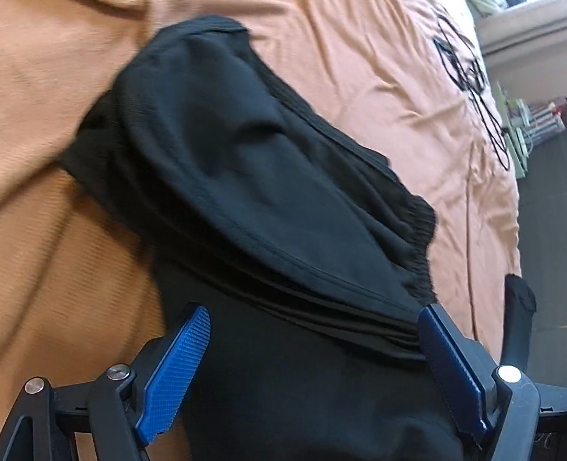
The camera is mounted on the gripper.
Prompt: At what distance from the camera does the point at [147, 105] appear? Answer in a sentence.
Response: Looking through the camera, the point at [147, 105] is about 9.7 cm away.

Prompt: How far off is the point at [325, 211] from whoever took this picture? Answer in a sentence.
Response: The distance between the lens and the point at [325, 211] is 14.6 cm.

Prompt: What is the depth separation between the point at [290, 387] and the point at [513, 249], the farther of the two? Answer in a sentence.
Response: Relative to the point at [290, 387], the point at [513, 249] is further back by 48.2 cm.

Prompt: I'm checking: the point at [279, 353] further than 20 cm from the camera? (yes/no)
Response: no

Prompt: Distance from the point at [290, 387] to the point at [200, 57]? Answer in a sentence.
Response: Measured point to point, the point at [200, 57] and the point at [290, 387] are 14.4 cm apart.

